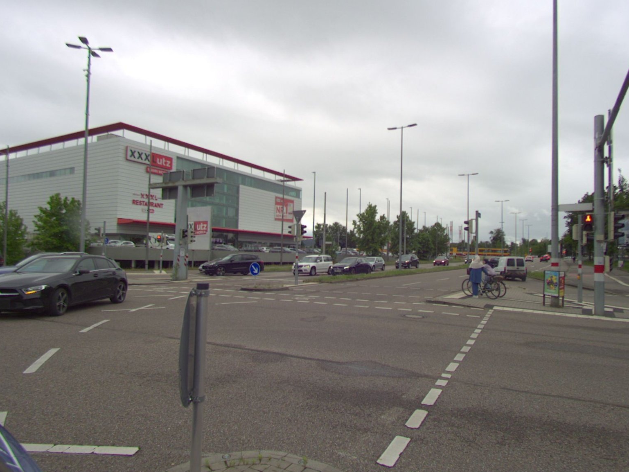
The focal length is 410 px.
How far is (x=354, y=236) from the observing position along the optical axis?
7182 cm

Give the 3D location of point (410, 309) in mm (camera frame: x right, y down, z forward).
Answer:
(3000, 2212, 12628)

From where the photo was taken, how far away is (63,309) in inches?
405

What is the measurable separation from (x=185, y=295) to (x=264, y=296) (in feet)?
10.1

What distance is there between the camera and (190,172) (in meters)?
25.6

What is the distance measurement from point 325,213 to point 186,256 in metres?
32.0

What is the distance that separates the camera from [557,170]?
567 inches

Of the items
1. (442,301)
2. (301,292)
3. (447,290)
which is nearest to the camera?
(442,301)

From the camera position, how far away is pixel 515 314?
1238cm

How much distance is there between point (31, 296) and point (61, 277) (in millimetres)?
787

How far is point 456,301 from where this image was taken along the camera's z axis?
47.7 ft

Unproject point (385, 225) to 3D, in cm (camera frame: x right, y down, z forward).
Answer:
(1278, -188, 7298)

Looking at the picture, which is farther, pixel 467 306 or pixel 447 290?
pixel 447 290

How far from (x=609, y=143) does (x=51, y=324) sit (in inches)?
620

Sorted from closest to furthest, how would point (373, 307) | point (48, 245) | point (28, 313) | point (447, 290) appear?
1. point (28, 313)
2. point (373, 307)
3. point (447, 290)
4. point (48, 245)

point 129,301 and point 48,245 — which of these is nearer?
point 129,301

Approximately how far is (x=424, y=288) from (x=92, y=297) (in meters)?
15.2

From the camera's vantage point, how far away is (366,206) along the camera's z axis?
7274cm

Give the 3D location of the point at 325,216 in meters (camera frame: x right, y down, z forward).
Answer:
(1.57, -2.63, 56.11)

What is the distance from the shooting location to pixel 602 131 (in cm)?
1271

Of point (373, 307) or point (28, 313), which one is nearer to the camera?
point (28, 313)

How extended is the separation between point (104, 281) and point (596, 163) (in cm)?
1551

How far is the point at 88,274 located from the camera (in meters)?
11.4
